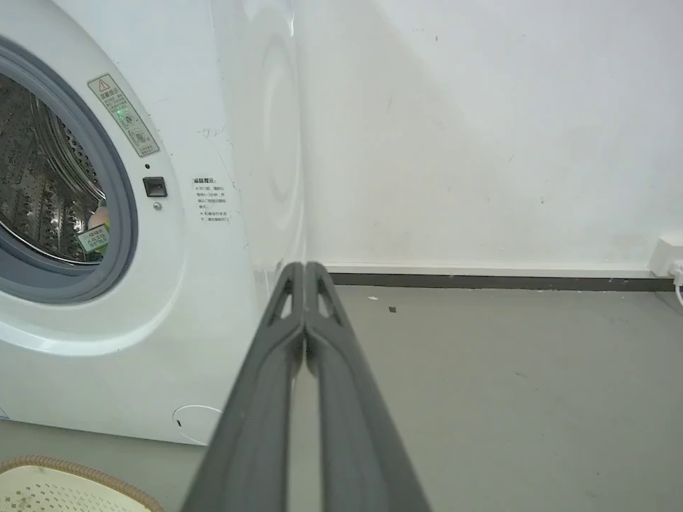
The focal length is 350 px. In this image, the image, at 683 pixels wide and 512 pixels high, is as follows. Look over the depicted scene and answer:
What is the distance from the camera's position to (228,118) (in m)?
0.300

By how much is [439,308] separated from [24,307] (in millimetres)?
862

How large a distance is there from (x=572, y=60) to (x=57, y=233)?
1.039m

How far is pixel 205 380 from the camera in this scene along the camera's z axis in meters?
0.476

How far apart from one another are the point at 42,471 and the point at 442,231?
0.900 meters

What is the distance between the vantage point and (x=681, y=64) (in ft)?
2.406

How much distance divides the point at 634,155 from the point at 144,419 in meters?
1.125

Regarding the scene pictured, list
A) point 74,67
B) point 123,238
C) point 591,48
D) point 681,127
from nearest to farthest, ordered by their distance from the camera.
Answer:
point 74,67
point 123,238
point 591,48
point 681,127

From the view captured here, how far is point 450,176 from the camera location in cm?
85.1

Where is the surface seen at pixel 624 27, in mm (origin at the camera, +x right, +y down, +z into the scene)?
(541, -439, 702)

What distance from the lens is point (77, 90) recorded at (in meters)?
0.302

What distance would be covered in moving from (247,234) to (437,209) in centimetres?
63.2

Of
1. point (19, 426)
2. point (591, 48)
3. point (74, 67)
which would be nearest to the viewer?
point (74, 67)

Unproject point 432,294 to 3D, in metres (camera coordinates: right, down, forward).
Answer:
(0.242, 0.104, 0.981)

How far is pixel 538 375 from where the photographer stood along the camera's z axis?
76.1 centimetres

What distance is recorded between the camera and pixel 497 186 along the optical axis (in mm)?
863

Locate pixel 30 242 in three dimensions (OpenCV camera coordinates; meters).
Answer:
(-0.508, -0.021, 0.505)

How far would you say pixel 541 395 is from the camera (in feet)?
2.359

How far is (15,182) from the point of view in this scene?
1.718ft

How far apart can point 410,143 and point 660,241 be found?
2.217 feet

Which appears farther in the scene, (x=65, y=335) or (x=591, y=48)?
(x=591, y=48)

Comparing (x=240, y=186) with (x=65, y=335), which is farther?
(x=65, y=335)
